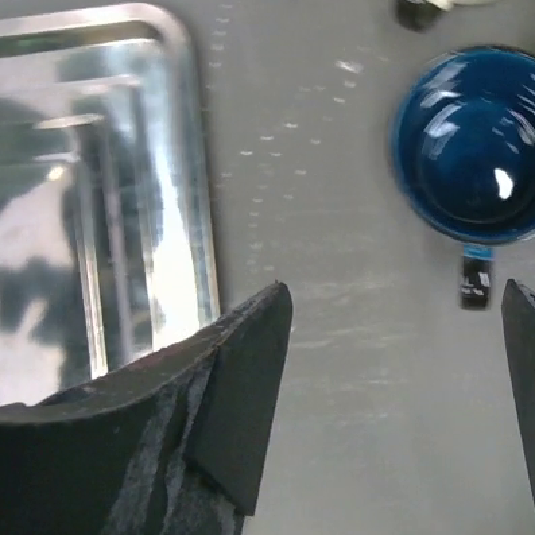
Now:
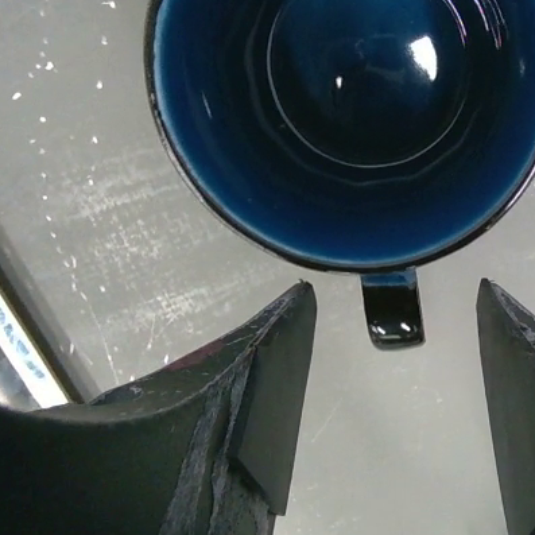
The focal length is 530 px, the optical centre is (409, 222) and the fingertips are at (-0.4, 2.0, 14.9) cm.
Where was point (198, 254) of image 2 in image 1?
[337, 258]
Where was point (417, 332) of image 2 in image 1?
[485, 296]
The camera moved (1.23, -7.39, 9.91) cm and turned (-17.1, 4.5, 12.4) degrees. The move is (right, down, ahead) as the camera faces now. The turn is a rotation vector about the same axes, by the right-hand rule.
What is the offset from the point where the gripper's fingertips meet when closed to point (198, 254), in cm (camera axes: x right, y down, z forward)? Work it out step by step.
In image 1: (337, 258)
Lens distortion: small
Without the rotation = (337, 258) rotated by (17.1, -4.5, -12.4) degrees = (284, 118)
Disparity in y = 118 - 254 = -136 px
Pixels from centre = 118 - 222 = -104 px
Depth = (focal length * move down - pixels from centre * move ahead) / disparity = (530 * (-7.39) - (-104) * 9.91) / (-136) = (-3916.7 - (-1030.64)) / (-136) = -2886.06 / (-136) = 21.2 cm
Right of the camera = (x - centre x) * depth / focal length = (198 - 409) * 21.2 / 530 = -8.4 cm
Down from the camera = (y - centre y) * depth / focal length = (254 - 222) * 21.2 / 530 = 1.3 cm
Offset = (right, down, depth) - fingertips = (-8.4, 1.3, 21.2) - (-0.4, 2.0, 14.9) = (-8.0, -0.7, 6.3) cm
Between the fingers? no
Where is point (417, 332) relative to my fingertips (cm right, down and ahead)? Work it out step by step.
In image 1: (485, 296)
Lens distortion: small
Without the rotation = (485, 296) rotated by (17.1, -4.5, -12.4) degrees = (440, 124)
Disparity in y = 124 - 332 = -208 px
Pixels from centre = 124 - 222 = -98 px
Depth = (focal length * move down - pixels from centre * move ahead) / disparity = (530 * (-7.39) - (-98) * 9.91) / (-208) = (-3916.7 - (-971.18)) / (-208) = -2945.52 / (-208) = 14.2 cm
Right of the camera = (x - centre x) * depth / focal length = (417 - 409) * 14.2 / 530 = 0.2 cm
Down from the camera = (y - centre y) * depth / focal length = (332 - 222) * 14.2 / 530 = 2.9 cm
Offset = (right, down, depth) - fingertips = (0.2, 2.9, 14.2) - (-0.4, 2.0, 14.9) = (0.6, 0.9, -0.7) cm
Between the fingers? yes
